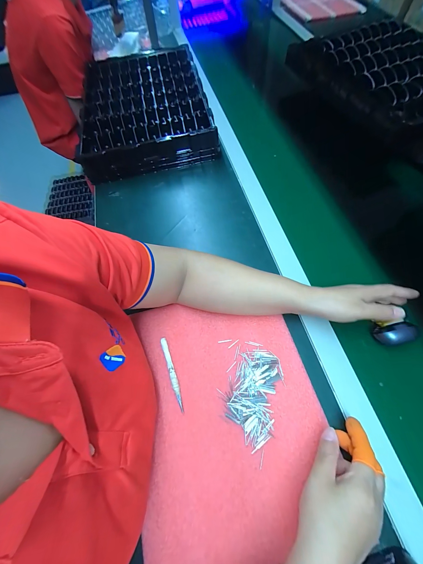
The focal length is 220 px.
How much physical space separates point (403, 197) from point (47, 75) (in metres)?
1.15

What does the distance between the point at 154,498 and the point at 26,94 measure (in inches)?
49.31

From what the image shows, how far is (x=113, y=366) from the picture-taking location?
0.24 metres

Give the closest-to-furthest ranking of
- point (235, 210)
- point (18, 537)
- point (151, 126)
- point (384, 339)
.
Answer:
point (18, 537)
point (384, 339)
point (235, 210)
point (151, 126)

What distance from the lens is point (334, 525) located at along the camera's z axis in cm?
20.8

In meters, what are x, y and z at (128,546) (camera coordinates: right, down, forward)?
(-0.078, 0.246, 0.209)

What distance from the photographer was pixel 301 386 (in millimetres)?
323

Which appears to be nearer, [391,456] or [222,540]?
[222,540]

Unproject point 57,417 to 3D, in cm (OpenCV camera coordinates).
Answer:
(-12.7, 11.2, 18.5)

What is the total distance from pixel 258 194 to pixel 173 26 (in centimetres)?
110.4

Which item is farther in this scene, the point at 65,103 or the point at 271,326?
the point at 65,103

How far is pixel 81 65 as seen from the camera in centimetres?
70.5

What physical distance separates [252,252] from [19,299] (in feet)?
1.24

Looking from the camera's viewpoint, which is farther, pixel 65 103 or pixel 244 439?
pixel 65 103

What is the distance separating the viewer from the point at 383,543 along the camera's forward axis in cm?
25.5

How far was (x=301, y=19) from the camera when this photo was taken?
3.281 ft

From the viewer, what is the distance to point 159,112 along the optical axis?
1.969 ft

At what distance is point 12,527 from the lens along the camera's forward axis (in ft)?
0.44

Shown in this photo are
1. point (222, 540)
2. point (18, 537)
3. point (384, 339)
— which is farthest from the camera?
point (384, 339)

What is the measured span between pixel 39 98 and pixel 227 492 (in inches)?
49.12

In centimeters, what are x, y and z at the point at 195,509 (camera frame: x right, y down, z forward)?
(-2.0, 28.2, 27.8)

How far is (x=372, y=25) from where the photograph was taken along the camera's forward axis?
65.2 centimetres

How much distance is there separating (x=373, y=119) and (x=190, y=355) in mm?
648
